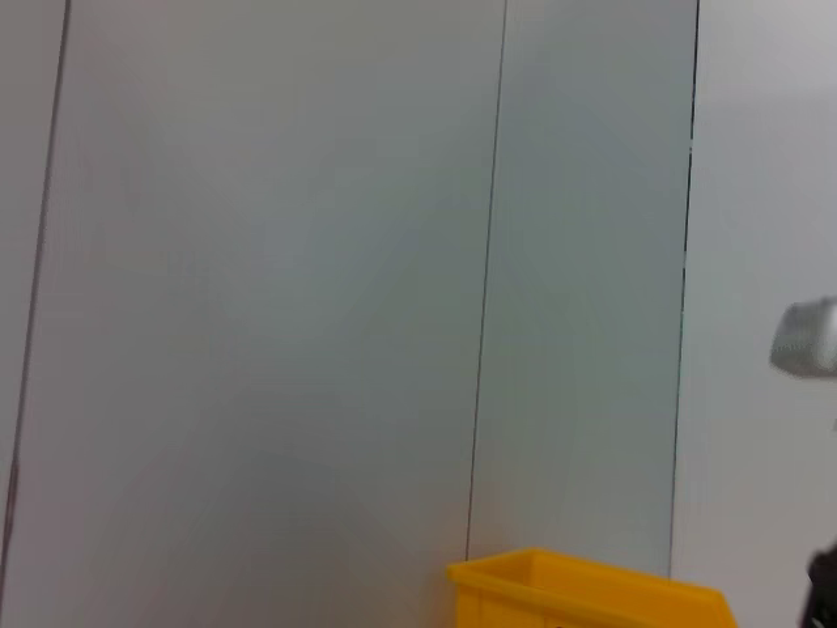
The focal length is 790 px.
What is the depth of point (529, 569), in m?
0.78
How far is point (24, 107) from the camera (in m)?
0.47
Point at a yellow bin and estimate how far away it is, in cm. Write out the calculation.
Pixel: (544, 605)
Edges: (458, 588), (709, 588)
Apparent size = 709 − 458 = 251 px
True size ≈ 21.2 cm
Distance = focal length × true size / apparent size = 790 × 21.2 / 251 = 66.7 cm
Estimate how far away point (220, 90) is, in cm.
56.0
